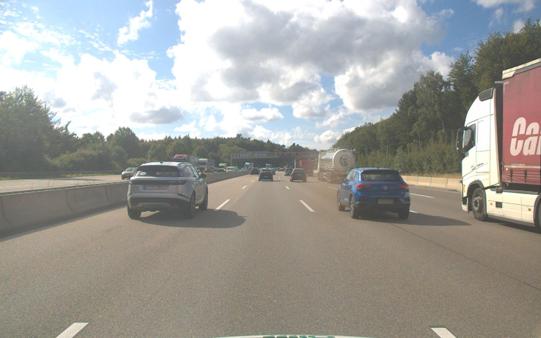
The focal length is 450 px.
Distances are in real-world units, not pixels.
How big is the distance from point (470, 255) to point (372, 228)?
12.8 feet

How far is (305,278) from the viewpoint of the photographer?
20.9ft

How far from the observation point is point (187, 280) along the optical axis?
626 centimetres

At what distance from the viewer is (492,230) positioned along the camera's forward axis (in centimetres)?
1144

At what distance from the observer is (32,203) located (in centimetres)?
1208

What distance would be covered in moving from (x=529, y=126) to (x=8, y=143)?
63.4 metres

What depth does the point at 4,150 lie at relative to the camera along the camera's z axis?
5923cm

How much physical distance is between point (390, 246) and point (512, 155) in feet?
17.7

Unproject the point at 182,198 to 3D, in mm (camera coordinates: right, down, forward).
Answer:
(-2429, 796, 11968)

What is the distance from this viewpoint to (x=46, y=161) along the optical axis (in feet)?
230

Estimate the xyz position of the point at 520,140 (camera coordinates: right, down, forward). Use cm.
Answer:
(657, -65, 1218)

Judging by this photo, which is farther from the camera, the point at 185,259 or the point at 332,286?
the point at 185,259

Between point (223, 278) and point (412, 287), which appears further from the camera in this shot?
point (223, 278)

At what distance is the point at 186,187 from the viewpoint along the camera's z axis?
12.5 metres

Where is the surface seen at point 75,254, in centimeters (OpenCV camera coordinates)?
(-351, 148, 800)

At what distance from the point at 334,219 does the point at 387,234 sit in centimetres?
320

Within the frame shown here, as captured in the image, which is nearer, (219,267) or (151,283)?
(151,283)

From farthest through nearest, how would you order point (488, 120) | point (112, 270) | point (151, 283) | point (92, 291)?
point (488, 120) → point (112, 270) → point (151, 283) → point (92, 291)

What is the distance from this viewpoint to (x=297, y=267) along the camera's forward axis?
23.3 feet

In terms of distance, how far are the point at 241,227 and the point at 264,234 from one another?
1.45 meters

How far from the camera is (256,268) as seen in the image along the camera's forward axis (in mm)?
7044

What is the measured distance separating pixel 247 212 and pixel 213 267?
8.54m

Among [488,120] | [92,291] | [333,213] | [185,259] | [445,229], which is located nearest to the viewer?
[92,291]
